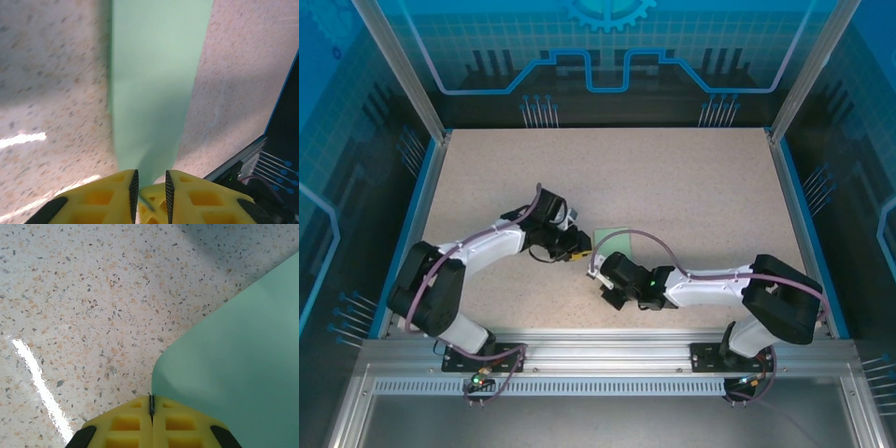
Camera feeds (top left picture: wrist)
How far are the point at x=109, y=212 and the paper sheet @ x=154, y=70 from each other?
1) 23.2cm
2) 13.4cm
2) 13.4cm

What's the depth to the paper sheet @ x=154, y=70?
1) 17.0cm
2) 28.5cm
1) 17.0cm

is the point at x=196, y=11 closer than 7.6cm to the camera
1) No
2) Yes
1) No

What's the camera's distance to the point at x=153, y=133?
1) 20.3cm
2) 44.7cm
1) 20.3cm

